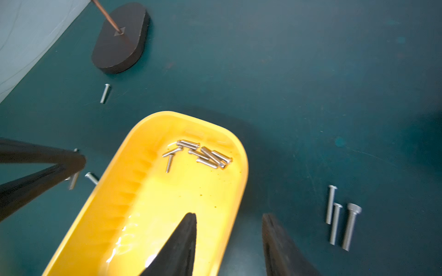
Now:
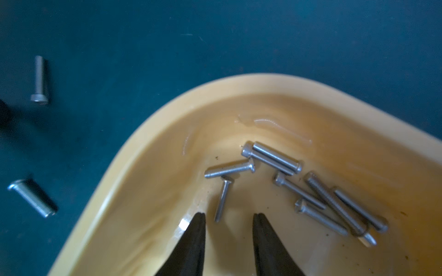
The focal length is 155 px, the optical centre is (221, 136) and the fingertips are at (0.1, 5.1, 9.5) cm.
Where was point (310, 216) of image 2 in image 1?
[202, 163]
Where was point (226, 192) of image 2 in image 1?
[170, 160]
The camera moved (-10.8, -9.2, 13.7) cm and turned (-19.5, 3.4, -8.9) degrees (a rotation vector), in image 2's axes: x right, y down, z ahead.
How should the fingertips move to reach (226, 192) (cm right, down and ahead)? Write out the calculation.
Match in image 1: (170, 160)
Lens distortion: small
Corrected for the turn = (170, 160) rotated by (19.5, -3.4, 8.9) degrees = (160, 98)
Parallax in y = 98 − 192 = -94 px
Pixels from centre = 98 − 136 = -38 px
Depth = (focal length × move down − pixels from centre × move ahead) ÷ parallax = (155 × (-9.2) − (-38) × 13.7) ÷ (-94) = (-1426 − (-520.6)) ÷ (-94) = -905.4 ÷ (-94) = 9.6 cm
Right of the camera ≈ 0.3 cm
Down from the camera ≈ 3.3 cm
From the fingertips = (right, down, depth) − fingertips = (0.3, 3.3, 9.6) − (0.1, 5.1, 9.5) = (0.2, -1.8, 0.1) cm
Would the fingertips close on that exact spot? maybe
